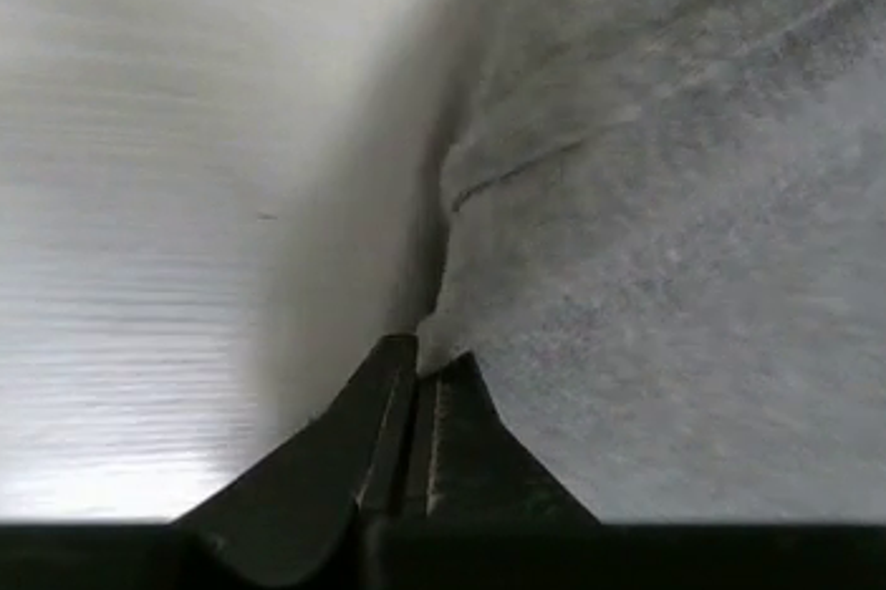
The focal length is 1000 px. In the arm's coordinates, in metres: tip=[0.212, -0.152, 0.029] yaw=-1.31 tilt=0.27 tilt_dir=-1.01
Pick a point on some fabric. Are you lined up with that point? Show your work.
Fabric: at (864, 185)
Going straight down, the gripper lands at: (395, 262)
Gap right in the picture ≈ 0.078 m
Gap up in the picture ≈ 0.007 m
Picture right, in the arm's axes = (cos(yaw), sin(yaw)) = (cos(-1.31), sin(-1.31)) = (0.258, -0.966)
Picture up, in the arm's axes = (-sin(yaw), cos(yaw)) = (0.966, 0.258)
Move = gap right · picture right + gap up · picture up = 0.078 · (0.258, -0.966) + 0.007 · (0.966, 0.258) = (0.027, -0.074) m
Goal = tip + move = (0.212, -0.152) + (0.027, -0.074) = (0.239, -0.226) m
Length of the move = √(0.027² + (-0.074)²) = 0.079 m
Lined up (within 0.02 m)? 0.079 ≥ 0.02, so no
